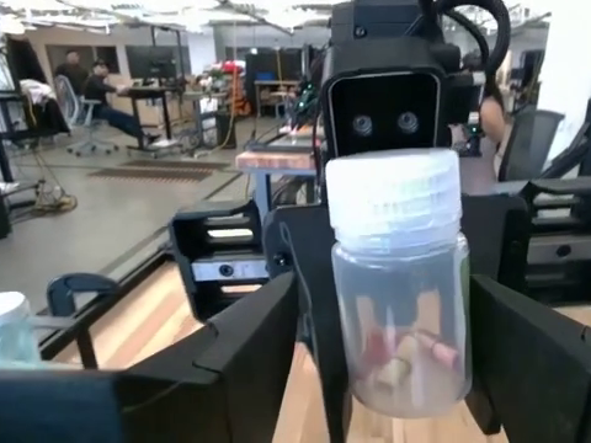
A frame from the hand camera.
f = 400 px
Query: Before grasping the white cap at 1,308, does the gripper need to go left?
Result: Yep
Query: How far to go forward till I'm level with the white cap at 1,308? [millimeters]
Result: In the gripper's forward direction, the gap from the tips to the white cap at 1,308 measures 83 mm.
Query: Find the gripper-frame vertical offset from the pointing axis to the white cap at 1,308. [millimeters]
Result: For the arm to point straight at the white cap at 1,308, its up/down shift in gripper coordinates is 57 mm down.
